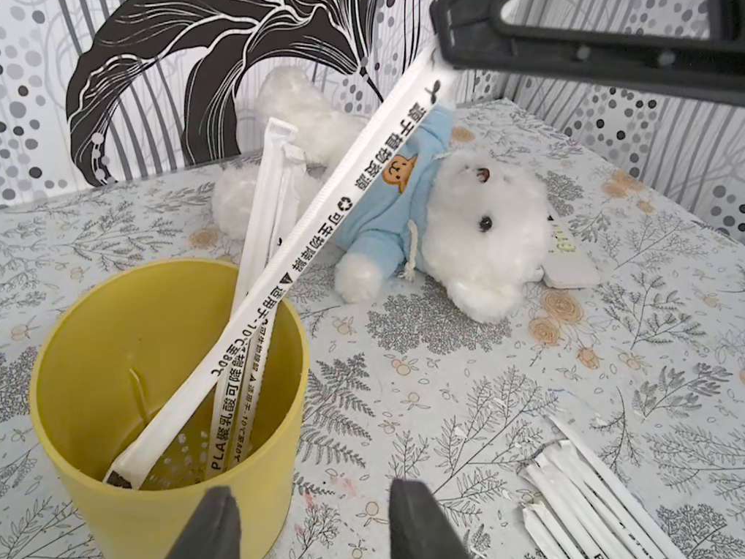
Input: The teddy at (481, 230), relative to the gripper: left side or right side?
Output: right
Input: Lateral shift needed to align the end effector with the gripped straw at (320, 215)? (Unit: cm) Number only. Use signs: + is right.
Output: 0.3
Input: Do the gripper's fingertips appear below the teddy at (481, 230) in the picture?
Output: yes
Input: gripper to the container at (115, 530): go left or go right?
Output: left
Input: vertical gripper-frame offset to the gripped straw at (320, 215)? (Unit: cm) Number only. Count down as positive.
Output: -2.5
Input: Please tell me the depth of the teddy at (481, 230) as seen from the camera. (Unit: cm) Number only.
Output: 41.5
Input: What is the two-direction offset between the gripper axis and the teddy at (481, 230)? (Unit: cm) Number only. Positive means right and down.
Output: 14.4, 10.4
